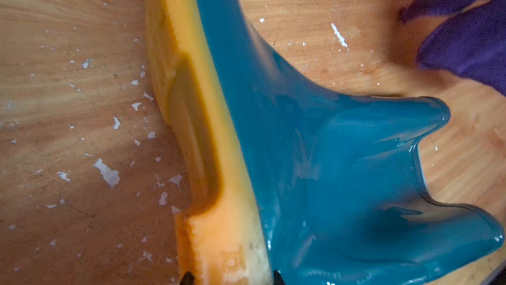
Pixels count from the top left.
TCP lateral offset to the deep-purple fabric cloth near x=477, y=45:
Right by 0.226 m
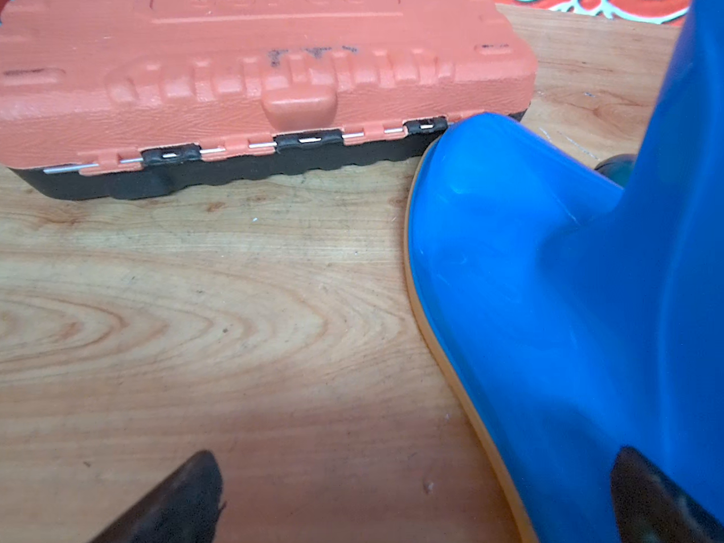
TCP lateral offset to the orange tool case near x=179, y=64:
Left by 0.104 m
